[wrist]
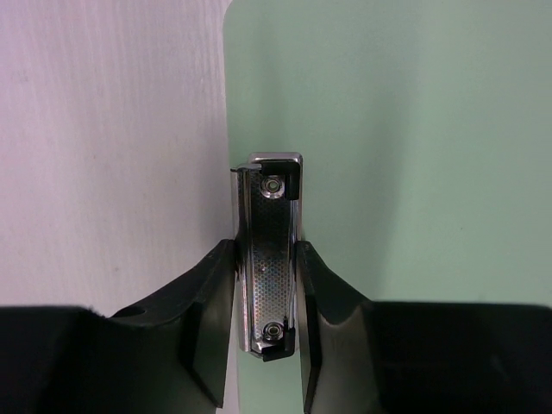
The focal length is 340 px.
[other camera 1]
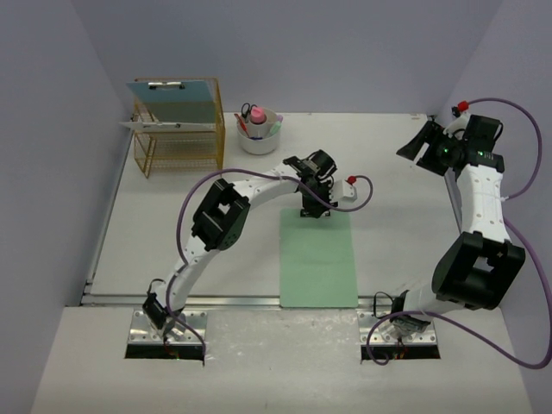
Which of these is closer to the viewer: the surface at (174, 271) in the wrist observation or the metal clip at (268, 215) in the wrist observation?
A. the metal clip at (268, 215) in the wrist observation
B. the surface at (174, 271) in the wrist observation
A.

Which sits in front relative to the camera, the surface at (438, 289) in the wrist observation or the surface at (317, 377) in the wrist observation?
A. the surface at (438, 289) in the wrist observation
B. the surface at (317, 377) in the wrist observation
B.

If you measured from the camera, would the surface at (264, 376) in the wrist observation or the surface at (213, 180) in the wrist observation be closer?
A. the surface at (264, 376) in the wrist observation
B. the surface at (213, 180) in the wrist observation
B.

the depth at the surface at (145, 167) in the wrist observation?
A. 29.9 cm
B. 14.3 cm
B.

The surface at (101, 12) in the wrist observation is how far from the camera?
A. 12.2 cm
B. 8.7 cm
A.

